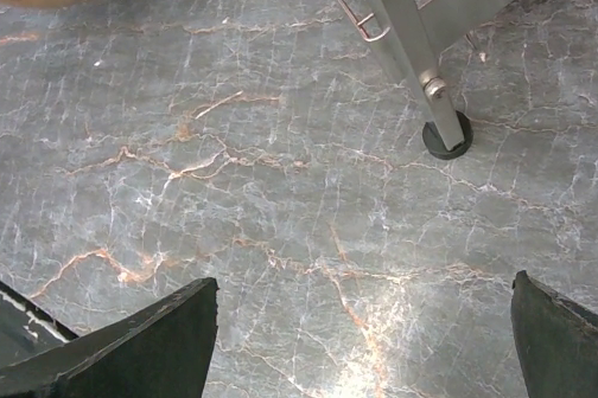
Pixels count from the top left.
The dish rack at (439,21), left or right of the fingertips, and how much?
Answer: right 2.7 centimeters
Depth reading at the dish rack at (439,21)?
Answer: 18.7 centimeters
